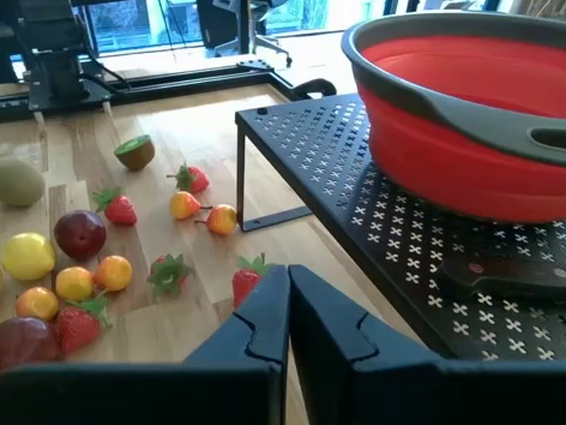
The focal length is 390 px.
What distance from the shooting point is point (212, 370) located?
0.03 metres

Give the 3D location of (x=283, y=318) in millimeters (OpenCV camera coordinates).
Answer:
(0, 20, 72)

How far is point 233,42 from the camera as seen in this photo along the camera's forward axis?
3.29m

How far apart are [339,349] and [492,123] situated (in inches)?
5.21

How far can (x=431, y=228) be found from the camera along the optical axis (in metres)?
0.23

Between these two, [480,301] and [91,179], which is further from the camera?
[91,179]

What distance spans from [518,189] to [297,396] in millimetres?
198

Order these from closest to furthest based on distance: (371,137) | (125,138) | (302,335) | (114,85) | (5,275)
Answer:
(302,335) < (371,137) < (5,275) < (125,138) < (114,85)

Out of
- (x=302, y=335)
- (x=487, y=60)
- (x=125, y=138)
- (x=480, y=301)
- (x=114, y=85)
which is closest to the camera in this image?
(x=302, y=335)

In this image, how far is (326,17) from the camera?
3788 millimetres

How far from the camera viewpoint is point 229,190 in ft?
1.58

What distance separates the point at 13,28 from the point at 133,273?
0.77m

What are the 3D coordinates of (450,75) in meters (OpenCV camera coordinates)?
(0.132, -0.109, 0.317)

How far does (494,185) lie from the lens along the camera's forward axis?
0.668 feet

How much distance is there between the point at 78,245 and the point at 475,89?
0.37 metres

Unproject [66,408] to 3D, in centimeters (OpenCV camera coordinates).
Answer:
(-2.0, 1.8, 3.4)

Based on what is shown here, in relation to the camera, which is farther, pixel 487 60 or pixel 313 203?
pixel 487 60

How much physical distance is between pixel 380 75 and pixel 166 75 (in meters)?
0.65

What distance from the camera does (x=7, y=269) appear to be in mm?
333

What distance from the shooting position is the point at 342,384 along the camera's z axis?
6.3 cm

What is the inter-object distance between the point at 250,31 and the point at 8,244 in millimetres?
2681

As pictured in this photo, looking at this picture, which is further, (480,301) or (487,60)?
(487,60)

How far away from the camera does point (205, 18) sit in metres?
3.23
